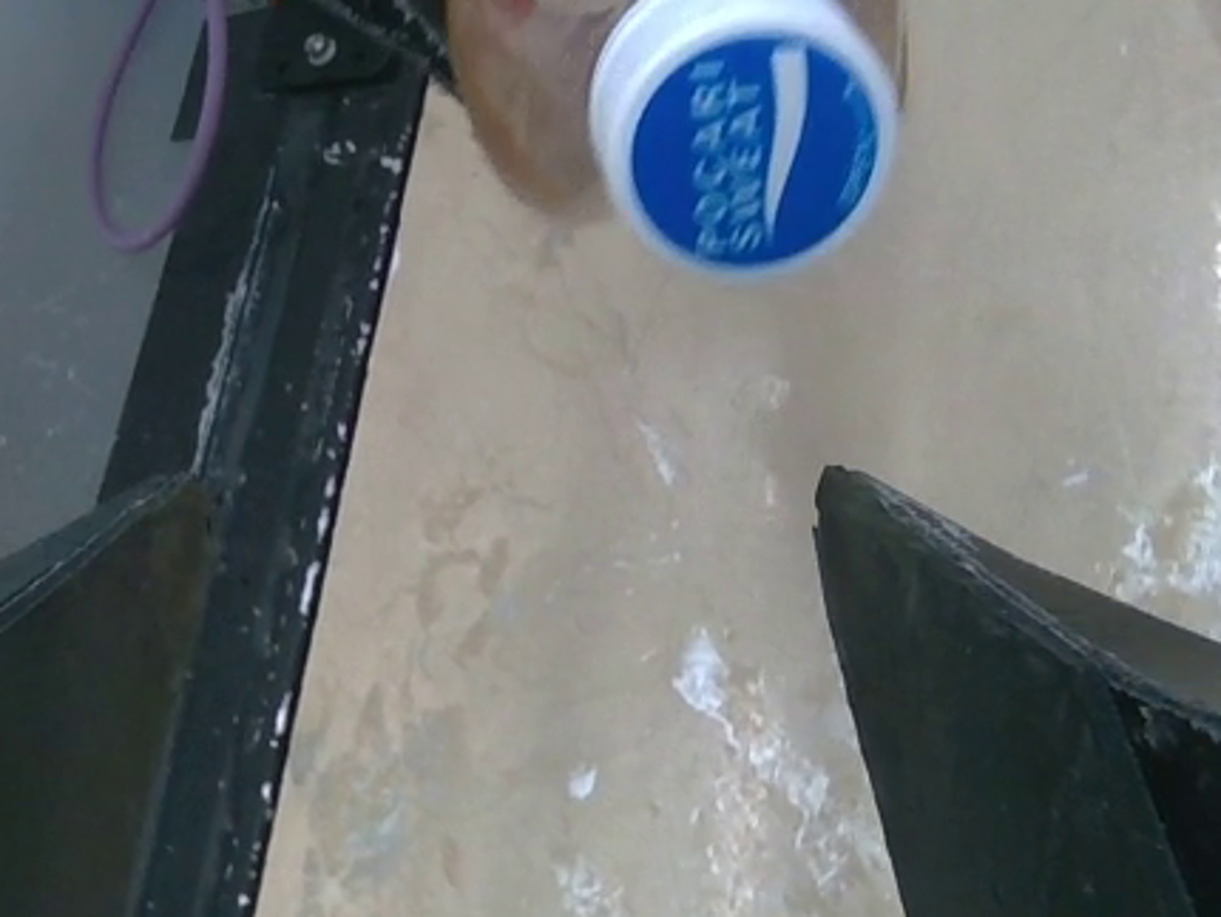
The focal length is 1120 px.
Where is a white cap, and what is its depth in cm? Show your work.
Position in the image: (742, 103)
Edges: (629, 9), (850, 230)
Apparent size = √((850 - 629)² + (230 - 9)²) = 313 px
True size ≈ 3.2 cm
Distance = focal length · true size / apparent size = 1120 · 3.2 / 313 = 11.5 cm
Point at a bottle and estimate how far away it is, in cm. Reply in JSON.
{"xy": [674, 7], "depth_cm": 11.2}
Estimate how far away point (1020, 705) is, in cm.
8.8
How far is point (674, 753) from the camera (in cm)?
31.7
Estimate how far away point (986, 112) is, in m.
0.343
